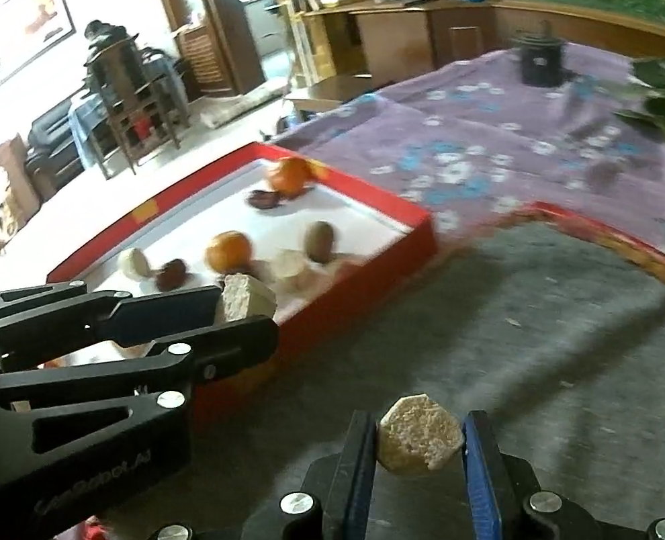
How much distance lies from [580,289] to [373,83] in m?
1.462

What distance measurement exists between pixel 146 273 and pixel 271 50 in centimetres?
435.1

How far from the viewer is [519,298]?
0.208 meters

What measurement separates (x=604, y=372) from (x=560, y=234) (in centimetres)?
9.8

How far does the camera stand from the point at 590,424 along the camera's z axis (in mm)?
147

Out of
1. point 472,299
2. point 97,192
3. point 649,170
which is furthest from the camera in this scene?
point 97,192

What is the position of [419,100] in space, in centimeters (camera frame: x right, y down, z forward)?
(9.5, -20.5, 46.0)

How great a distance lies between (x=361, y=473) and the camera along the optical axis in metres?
0.089

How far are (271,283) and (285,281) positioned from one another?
0.058 feet

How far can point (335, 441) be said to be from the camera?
177 millimetres

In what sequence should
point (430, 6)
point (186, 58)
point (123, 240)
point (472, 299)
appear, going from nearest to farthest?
point (472, 299) < point (123, 240) < point (430, 6) < point (186, 58)

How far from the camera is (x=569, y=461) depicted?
0.453ft

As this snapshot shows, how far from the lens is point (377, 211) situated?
0.962 ft

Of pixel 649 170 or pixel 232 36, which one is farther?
pixel 232 36

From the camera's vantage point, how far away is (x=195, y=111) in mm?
3671

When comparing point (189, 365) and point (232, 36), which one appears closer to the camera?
point (189, 365)

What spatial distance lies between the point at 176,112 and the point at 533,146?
3640 mm

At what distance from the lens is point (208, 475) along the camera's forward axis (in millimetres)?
181

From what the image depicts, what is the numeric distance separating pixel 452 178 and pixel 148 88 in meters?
3.237

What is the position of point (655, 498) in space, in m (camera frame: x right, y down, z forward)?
(0.129, 0.092, 0.111)

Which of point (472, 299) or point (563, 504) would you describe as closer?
point (563, 504)

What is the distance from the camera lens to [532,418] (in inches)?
6.23

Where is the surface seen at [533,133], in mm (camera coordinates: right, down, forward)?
(184, -136, 348)
